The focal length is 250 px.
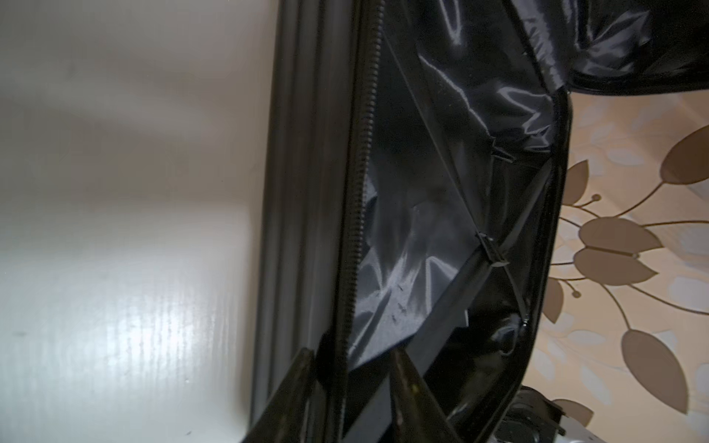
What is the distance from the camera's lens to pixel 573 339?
0.633 m

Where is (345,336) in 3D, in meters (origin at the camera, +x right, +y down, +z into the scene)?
(-0.003, 0.038, 0.085)

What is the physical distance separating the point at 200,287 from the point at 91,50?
11.5 centimetres

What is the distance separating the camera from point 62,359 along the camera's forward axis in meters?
0.112

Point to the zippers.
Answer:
[358, 191]

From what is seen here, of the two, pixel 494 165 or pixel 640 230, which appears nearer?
pixel 494 165

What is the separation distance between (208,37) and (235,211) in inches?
3.49

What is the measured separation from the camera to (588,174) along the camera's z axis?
0.611 m

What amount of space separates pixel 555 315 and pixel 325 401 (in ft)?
2.669

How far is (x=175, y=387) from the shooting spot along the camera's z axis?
0.145 meters

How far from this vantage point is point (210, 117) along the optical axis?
13.7 centimetres

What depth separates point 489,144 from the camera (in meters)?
0.360

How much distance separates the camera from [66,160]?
104 mm

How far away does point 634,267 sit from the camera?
552 mm

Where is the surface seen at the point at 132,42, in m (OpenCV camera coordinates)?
(-0.100, -0.075, 0.112)

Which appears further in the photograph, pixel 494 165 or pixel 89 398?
pixel 494 165

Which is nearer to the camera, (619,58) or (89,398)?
(89,398)

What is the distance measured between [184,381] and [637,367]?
869mm
